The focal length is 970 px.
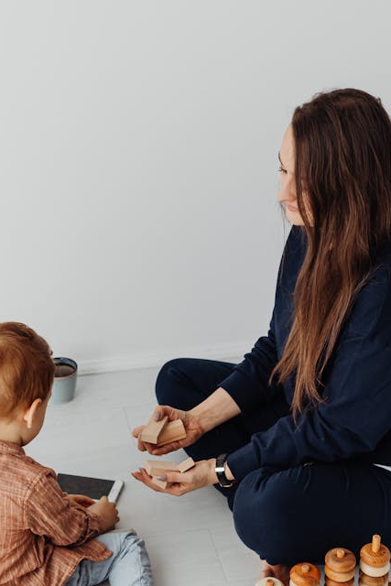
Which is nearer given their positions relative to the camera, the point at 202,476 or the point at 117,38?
the point at 202,476

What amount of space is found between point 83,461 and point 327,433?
30.0 inches

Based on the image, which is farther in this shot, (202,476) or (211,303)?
(211,303)

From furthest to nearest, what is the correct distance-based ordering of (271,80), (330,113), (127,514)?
(271,80), (127,514), (330,113)

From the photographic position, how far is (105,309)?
9.17ft

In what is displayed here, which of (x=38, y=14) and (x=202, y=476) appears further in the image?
(x=38, y=14)

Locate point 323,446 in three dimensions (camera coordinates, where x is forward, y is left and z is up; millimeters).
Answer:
(1882, -246, -294)

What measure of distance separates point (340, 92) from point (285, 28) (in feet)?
2.91

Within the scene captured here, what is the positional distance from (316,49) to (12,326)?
4.32 ft

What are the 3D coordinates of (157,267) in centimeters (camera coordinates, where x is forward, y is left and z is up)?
(277, 11, 7)

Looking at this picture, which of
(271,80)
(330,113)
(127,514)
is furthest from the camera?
(271,80)

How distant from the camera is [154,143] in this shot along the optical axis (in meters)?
2.64

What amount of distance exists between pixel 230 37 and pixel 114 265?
2.32ft

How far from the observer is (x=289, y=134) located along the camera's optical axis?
1812 millimetres

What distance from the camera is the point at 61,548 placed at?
1.90m

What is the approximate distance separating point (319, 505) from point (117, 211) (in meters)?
1.12

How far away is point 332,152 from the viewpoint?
5.76 ft

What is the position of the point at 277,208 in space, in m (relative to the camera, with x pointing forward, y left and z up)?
(2.77, -0.23, 0.24)

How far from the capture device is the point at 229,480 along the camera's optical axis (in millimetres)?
1993

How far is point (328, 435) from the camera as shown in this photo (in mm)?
1875

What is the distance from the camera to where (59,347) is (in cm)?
281

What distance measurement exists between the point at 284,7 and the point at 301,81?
0.20 m

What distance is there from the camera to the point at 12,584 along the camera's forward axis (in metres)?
1.82
